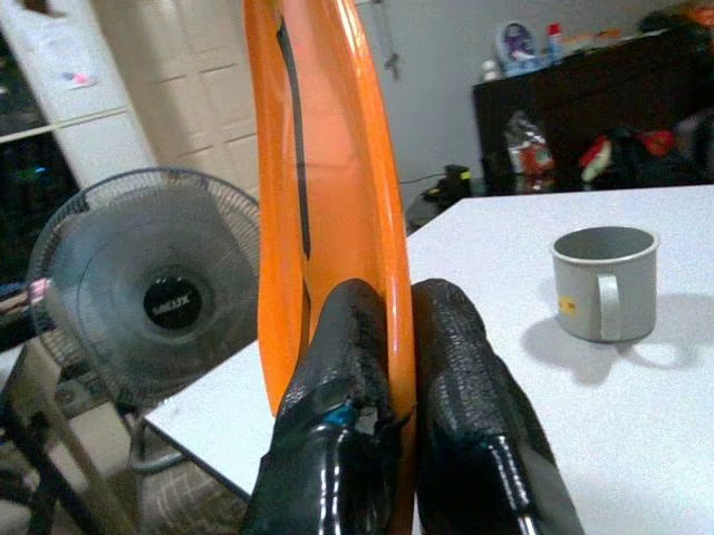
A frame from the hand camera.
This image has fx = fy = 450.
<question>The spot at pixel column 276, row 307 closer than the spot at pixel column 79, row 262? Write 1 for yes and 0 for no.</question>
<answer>1</answer>
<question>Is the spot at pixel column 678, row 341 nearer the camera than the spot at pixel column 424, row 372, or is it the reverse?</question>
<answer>the spot at pixel column 424, row 372</answer>
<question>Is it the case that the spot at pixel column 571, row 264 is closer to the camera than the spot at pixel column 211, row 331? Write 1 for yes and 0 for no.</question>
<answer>1</answer>
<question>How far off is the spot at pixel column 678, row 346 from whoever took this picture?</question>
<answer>14.8 inches</answer>
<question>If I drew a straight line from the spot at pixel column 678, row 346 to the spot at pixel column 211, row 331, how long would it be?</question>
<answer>29.5 inches</answer>
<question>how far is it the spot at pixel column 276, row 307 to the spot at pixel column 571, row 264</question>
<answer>11.1 inches</answer>
